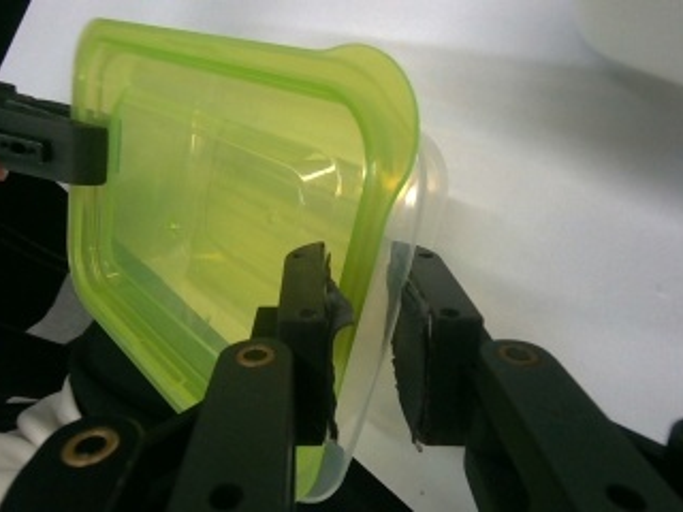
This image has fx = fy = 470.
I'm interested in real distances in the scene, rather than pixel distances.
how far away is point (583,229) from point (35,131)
The distance is about 0.190m.

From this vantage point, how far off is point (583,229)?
Point (583,229) sits about 0.136m away.

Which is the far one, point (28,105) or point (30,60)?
Point (30,60), it's more distant.

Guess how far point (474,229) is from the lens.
I'd estimate 0.153m.

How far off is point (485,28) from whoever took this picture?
Estimated at 0.166m.

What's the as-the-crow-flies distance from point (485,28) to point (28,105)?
Estimated: 0.178m.

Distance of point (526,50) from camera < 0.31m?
Yes

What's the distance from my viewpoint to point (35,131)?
0.166m.

